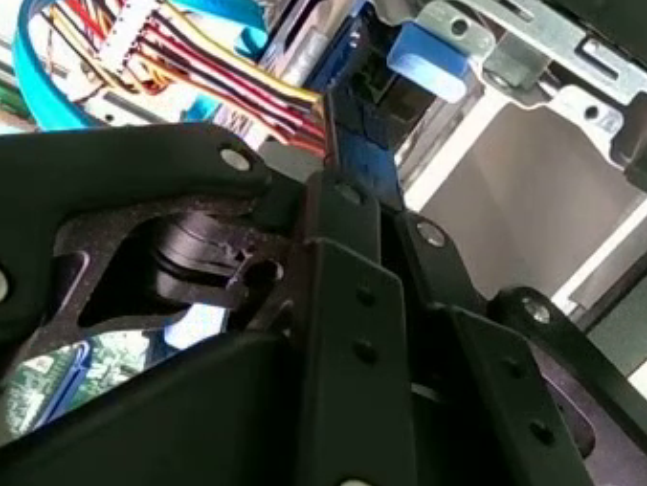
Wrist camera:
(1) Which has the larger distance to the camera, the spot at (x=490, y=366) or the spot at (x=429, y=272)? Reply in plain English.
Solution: Given the spot at (x=490, y=366) and the spot at (x=429, y=272), the farther one from the lens is the spot at (x=429, y=272).
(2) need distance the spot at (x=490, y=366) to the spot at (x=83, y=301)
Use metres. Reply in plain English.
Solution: The actual distance between the spot at (x=490, y=366) and the spot at (x=83, y=301) is close to 0.053 m.
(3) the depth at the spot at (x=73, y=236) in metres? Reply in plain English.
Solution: From the lens, the spot at (x=73, y=236) is about 0.089 m away.
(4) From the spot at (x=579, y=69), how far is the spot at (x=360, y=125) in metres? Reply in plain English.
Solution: Measured in 3D, the distance from the spot at (x=579, y=69) to the spot at (x=360, y=125) is 0.044 m.
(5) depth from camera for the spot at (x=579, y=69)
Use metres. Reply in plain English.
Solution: The distance from the camera to the spot at (x=579, y=69) is 0.148 m.
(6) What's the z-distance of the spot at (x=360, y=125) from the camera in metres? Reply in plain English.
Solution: The picture puts the spot at (x=360, y=125) at a depth of 0.150 m.
